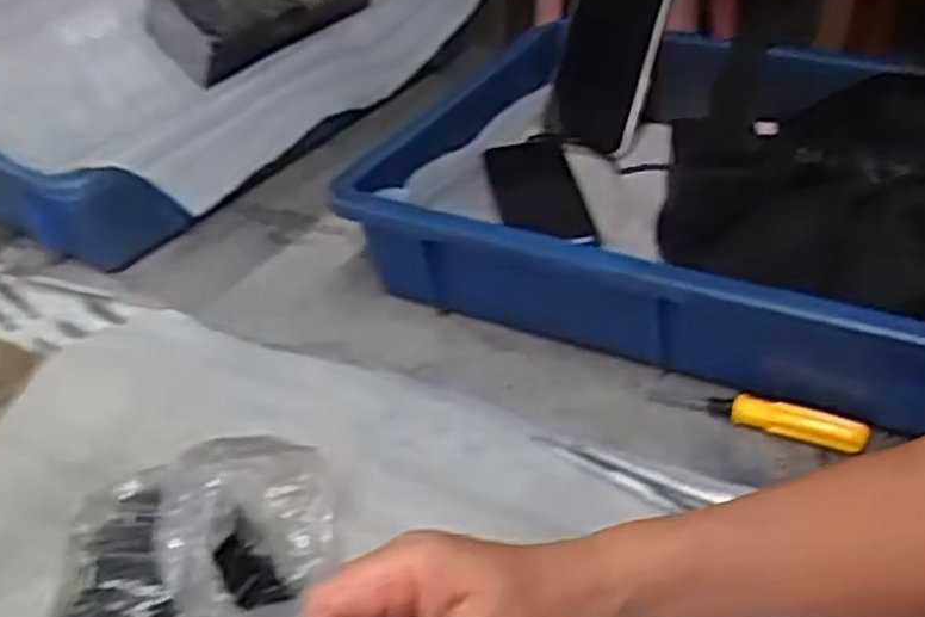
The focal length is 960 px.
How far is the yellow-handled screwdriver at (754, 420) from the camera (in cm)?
50.4
